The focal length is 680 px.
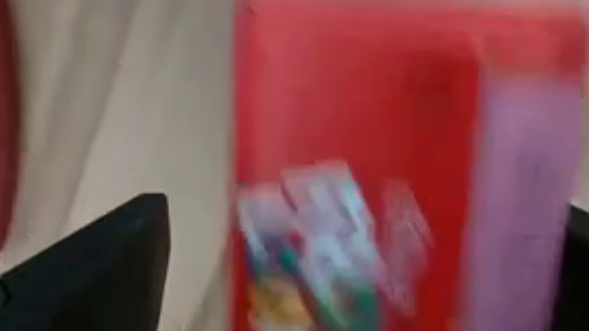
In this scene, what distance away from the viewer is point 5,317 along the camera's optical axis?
2.65 inches

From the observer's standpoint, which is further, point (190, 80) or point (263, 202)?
point (190, 80)

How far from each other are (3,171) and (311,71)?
16.6 centimetres

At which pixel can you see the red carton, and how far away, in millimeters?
(408, 221), 78 millimeters

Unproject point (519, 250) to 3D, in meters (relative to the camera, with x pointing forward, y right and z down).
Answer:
(0.078, 0.026, 0.010)

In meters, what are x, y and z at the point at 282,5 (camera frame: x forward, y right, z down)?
(0.079, -0.001, -0.019)

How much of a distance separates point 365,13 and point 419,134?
0.049ft

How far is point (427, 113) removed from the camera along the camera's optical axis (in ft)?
0.248

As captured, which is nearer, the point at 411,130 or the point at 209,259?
the point at 411,130

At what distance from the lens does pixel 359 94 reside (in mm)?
77

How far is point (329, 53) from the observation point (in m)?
0.078

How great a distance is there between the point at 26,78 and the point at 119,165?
4.2cm

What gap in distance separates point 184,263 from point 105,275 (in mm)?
139

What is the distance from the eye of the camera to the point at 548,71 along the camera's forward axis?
0.074 m

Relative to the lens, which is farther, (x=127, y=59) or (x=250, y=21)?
(x=127, y=59)

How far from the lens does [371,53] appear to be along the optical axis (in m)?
0.076

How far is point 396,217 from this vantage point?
0.257ft

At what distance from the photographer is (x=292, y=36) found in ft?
0.257
